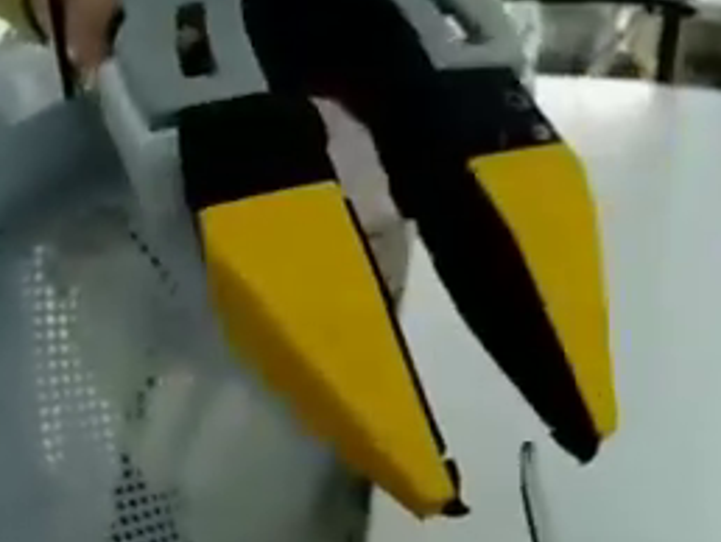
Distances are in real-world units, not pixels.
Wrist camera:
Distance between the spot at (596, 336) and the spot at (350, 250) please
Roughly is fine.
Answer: roughly 4 centimetres
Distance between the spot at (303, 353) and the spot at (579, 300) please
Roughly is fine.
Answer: roughly 4 centimetres
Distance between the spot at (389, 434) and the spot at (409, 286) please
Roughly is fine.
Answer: roughly 24 centimetres
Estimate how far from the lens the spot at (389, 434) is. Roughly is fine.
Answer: roughly 8 centimetres
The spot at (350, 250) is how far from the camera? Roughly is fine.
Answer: roughly 9 centimetres
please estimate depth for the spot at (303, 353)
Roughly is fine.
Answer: roughly 8 centimetres
